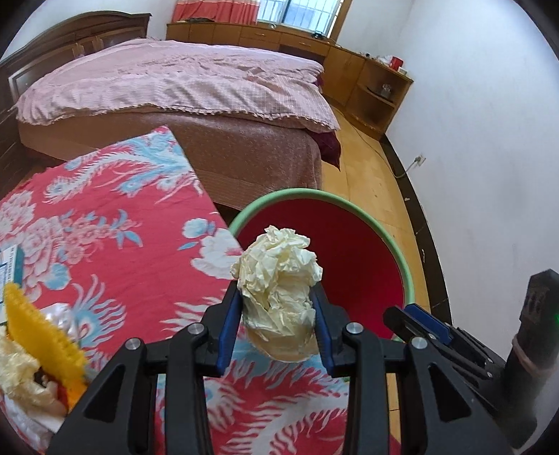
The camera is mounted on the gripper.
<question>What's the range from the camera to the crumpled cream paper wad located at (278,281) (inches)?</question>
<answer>Approximately 3.9 inches.</answer>
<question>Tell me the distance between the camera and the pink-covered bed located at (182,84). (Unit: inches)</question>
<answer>Maybe 22.2 inches.</answer>
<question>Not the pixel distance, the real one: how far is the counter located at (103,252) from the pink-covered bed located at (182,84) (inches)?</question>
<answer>About 26.1 inches.</answer>
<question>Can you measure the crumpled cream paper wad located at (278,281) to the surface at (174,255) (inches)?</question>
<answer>Just about 4.7 inches.</answer>
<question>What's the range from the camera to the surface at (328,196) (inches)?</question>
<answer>Close to 11.9 inches.</answer>
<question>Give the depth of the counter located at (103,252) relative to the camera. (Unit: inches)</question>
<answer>The depth is 6.1 inches.</answer>
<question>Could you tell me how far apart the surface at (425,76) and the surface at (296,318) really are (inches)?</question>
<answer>87.7 inches</answer>
